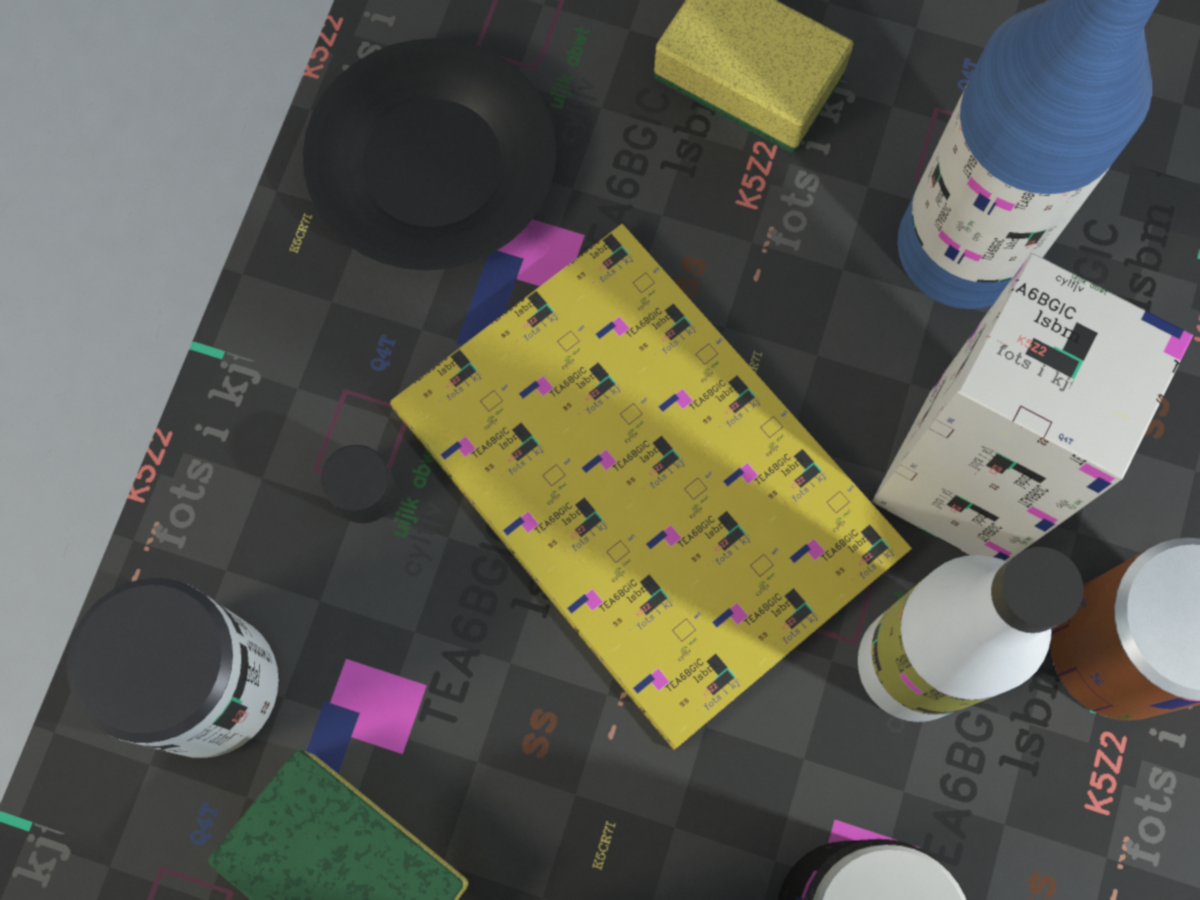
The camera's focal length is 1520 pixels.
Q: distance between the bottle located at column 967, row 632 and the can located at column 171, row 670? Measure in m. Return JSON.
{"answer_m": 0.345}

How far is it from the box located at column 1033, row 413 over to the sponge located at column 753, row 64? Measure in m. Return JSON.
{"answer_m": 0.310}

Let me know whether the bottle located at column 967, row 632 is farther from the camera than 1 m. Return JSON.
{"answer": false}

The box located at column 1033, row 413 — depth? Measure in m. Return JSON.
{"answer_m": 0.613}

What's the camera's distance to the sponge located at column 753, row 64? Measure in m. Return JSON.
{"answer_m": 0.834}

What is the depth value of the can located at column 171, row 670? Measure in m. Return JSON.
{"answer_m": 0.674}

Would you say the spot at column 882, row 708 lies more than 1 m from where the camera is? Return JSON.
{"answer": false}

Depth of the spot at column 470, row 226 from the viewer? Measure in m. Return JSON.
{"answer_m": 0.839}

